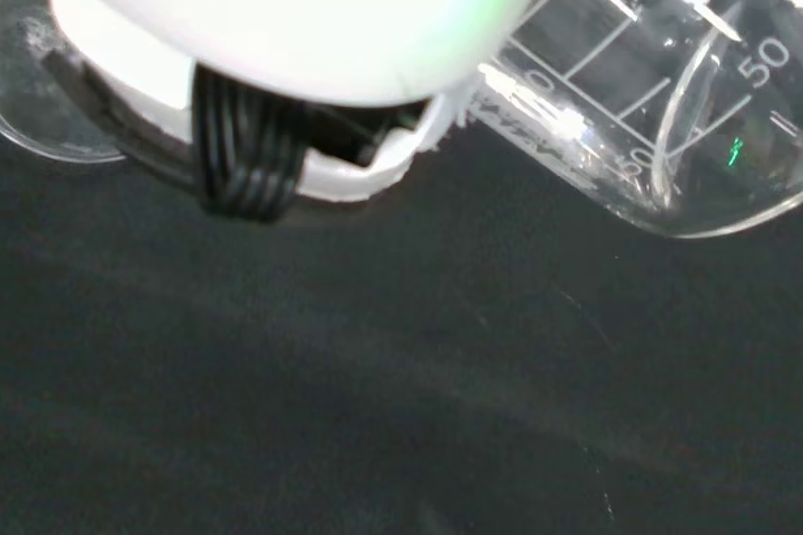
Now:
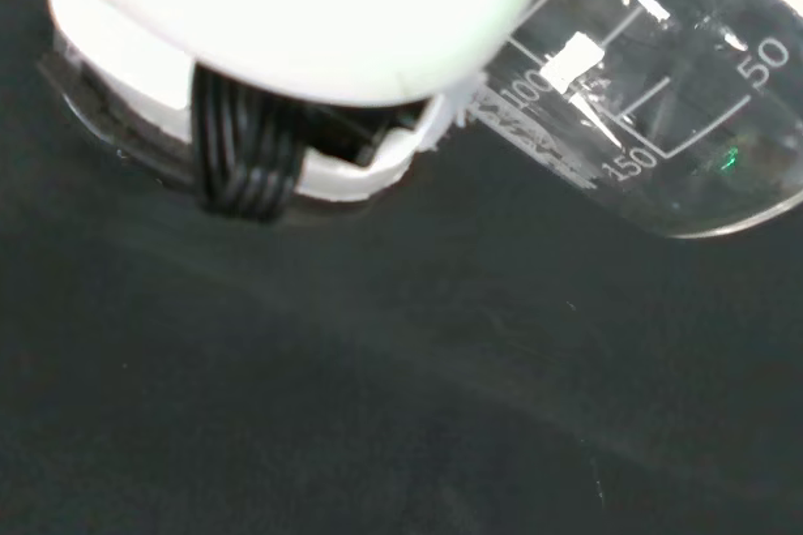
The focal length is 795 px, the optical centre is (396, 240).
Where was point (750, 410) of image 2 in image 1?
[777, 403]
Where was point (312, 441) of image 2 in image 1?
[272, 467]
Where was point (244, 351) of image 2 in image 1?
[190, 370]
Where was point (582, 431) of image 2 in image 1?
[585, 437]
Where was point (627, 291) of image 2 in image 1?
[630, 279]
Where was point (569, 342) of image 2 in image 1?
[566, 339]
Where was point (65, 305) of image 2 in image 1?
out of view
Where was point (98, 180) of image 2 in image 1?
[17, 190]
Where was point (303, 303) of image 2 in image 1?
[257, 313]
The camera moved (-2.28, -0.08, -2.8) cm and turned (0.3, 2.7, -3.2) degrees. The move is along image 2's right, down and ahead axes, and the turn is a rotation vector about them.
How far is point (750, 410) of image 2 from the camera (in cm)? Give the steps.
In image 1: (777, 403)
Lens distortion: small
Without the rotation = (777, 403) rotated by (-0.3, -2.7, 3.2) degrees = (723, 423)
Parallax in x = 723 - 750 = -27 px
Pixels from centre = 723 - 396 = 327 px
Depth = (focal length * move right - pixels from centre * move ahead) / parallax = (795 * (-2.28) - 327 * (-2.8)) / (-27) = (-1812.6 - (-915.6)) / (-27) = -897 / (-27) = 33.2 cm
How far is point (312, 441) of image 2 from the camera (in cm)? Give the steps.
In image 1: (272, 467)
Lens distortion: small
Without the rotation = (272, 467) rotated by (-0.3, -2.7, 3.2) degrees = (220, 465)
Parallax in x = 220 - 312 = -92 px
Pixels from centre = 220 - 396 = -176 px
Depth = (focal length * move right - pixels from centre * move ahead) / parallax = (795 * (-2.28) - (-176) * (-2.8)) / (-92) = (-1812.6 - 492.8) / (-92) = -2305.4 / (-92) = 25.1 cm
